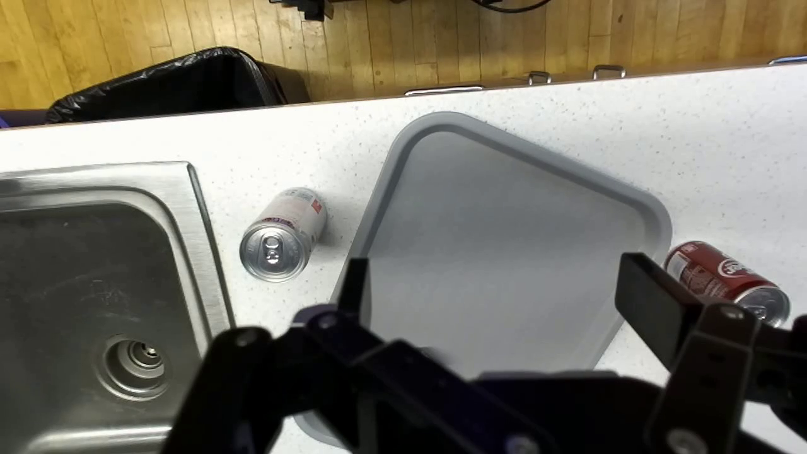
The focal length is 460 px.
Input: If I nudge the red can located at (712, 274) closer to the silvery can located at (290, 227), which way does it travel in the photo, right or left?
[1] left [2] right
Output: [1] left
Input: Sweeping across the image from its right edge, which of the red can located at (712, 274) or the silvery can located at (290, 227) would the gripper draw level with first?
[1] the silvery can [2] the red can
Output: [2] the red can
